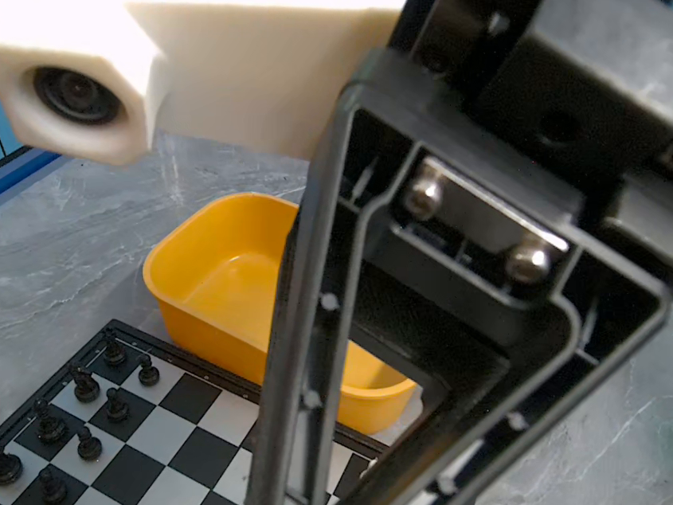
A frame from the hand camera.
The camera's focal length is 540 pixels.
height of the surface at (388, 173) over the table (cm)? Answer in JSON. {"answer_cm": 30.0}
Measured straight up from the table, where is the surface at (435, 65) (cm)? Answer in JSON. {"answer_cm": 31.2}
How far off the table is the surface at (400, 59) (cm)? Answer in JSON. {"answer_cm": 31.2}
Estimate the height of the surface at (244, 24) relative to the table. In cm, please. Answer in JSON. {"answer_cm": 31.1}
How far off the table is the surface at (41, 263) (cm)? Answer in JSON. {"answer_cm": 0.0}
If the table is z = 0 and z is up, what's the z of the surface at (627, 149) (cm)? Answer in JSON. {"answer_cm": 30.7}
